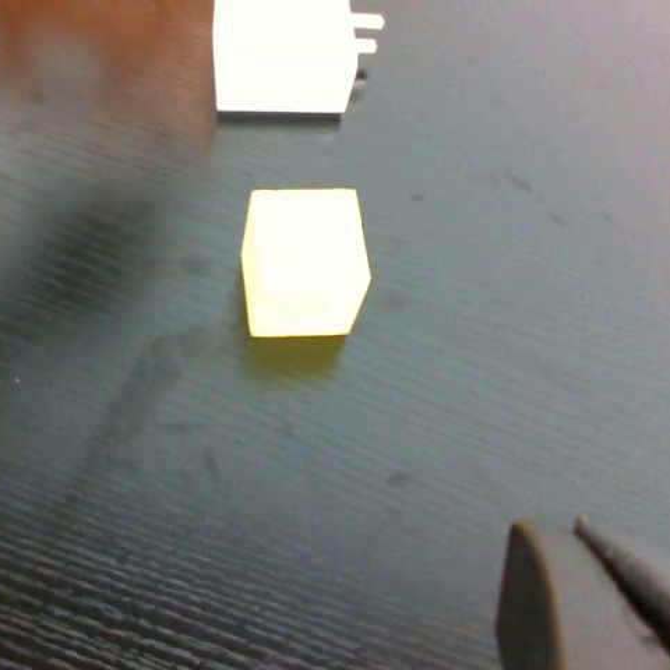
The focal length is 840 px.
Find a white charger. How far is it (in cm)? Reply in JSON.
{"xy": [282, 57], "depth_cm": 34.0}
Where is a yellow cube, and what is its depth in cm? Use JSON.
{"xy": [303, 264], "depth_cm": 27.4}
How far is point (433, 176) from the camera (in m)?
0.347
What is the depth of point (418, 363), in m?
0.303
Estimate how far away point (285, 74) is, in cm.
34.2
